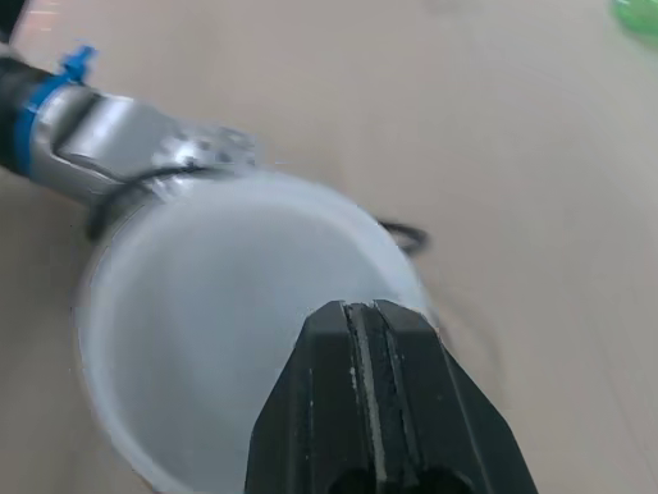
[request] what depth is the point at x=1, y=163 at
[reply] 26.7 cm.
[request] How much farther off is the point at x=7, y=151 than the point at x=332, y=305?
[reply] 17.8 cm.
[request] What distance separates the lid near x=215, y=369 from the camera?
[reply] 10.2 cm.
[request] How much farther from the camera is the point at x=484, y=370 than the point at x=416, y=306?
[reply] 17.0 cm.
